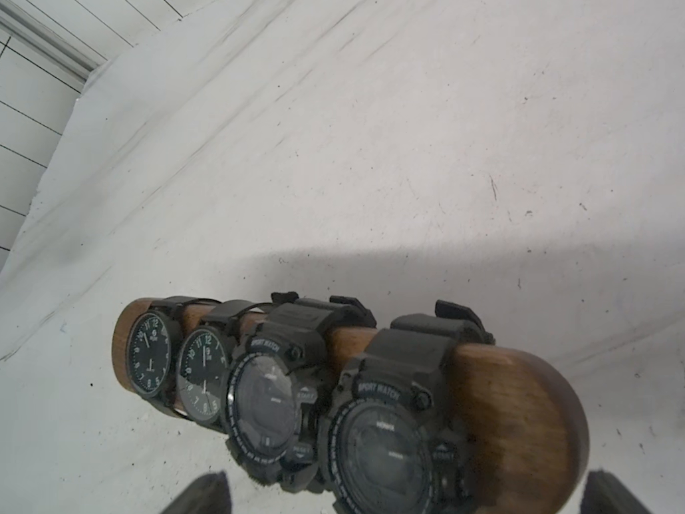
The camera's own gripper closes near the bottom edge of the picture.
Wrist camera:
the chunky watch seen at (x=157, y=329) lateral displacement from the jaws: left: 5.1 in
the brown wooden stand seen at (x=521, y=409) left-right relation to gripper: right
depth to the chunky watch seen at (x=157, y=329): 9.1 in
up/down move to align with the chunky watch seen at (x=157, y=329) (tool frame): down: 2.1 in
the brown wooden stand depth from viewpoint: 5.4 in
